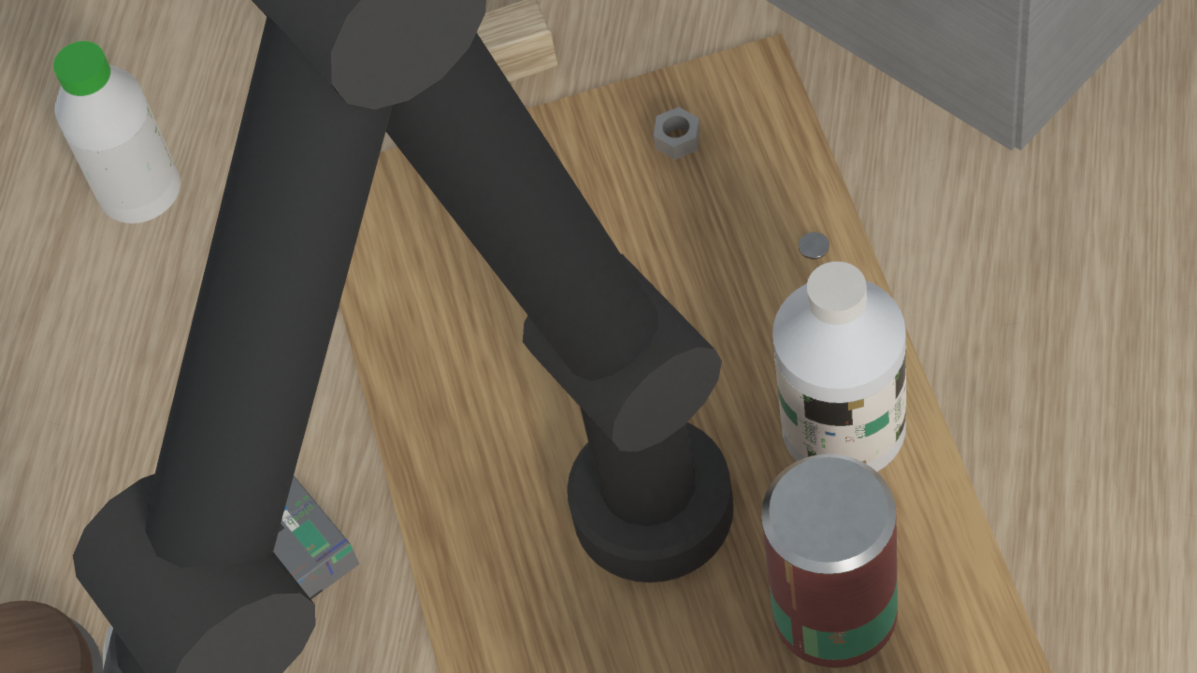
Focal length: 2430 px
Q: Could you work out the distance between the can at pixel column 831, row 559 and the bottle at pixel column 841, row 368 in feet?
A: Roughly 0.4 ft.
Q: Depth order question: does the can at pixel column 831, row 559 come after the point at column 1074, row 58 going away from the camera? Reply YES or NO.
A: NO.
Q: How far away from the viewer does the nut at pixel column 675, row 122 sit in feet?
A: Roughly 4.8 ft.
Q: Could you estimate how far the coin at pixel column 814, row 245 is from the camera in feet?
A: Close to 4.6 ft.
